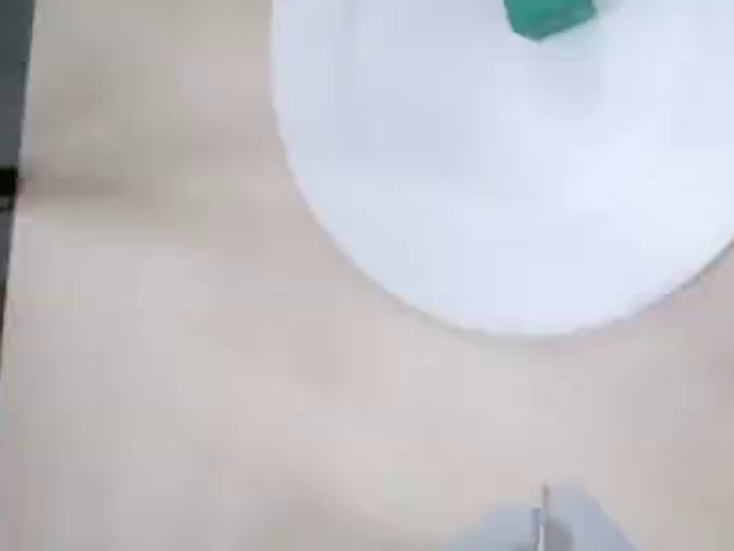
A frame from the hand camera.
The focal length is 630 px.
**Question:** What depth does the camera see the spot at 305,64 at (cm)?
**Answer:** 26.8 cm.

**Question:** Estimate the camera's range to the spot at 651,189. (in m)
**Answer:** 0.203 m.

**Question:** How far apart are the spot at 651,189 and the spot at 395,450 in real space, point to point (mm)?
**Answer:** 149 mm.

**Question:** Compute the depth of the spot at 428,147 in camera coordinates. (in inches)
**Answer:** 9.5 in.

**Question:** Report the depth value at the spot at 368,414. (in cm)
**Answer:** 27.9 cm.

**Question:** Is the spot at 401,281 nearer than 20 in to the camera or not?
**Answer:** Yes.

